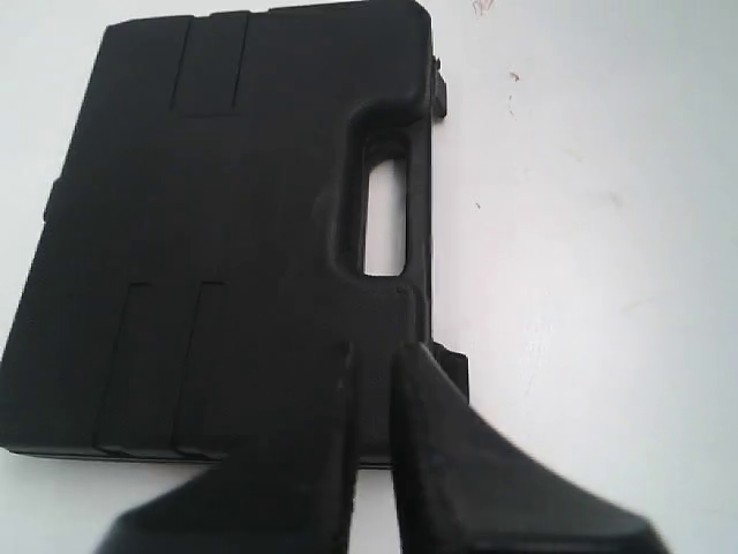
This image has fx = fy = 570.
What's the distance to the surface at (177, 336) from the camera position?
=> I'd estimate 0.283 m.
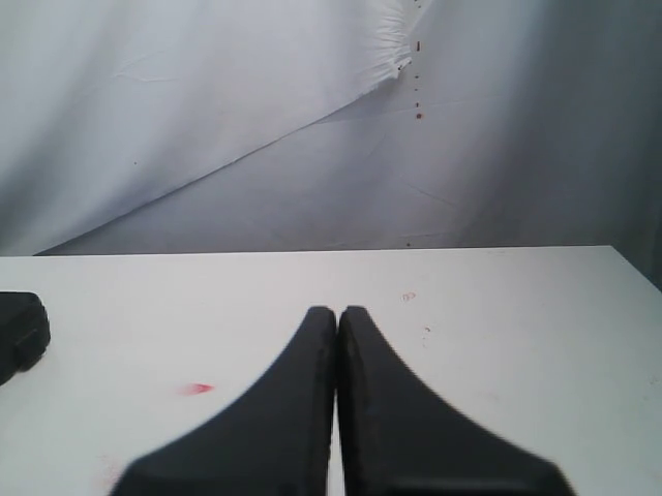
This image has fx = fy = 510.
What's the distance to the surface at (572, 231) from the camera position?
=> I'd estimate 1.012 m.
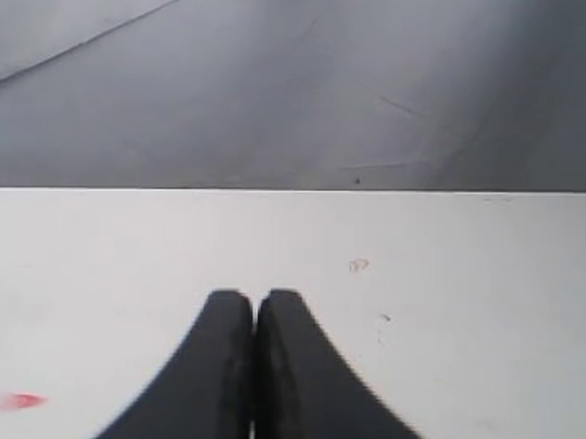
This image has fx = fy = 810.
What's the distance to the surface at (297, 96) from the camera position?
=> I'd estimate 0.995 m.
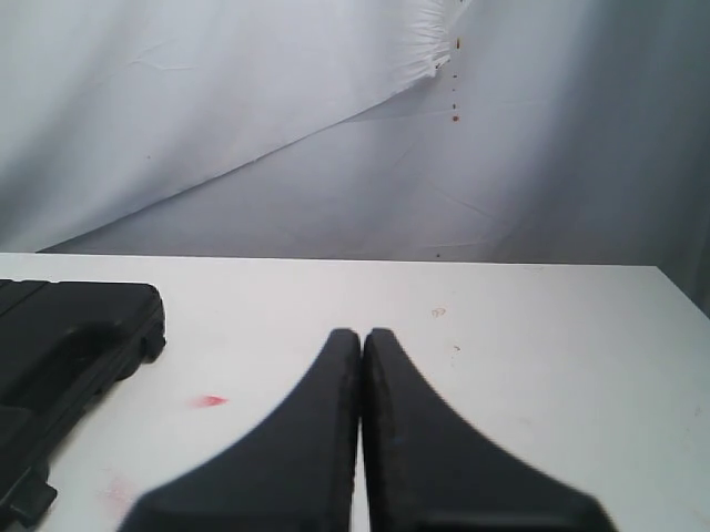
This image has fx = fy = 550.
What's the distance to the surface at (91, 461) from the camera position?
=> I'd estimate 0.400 m.
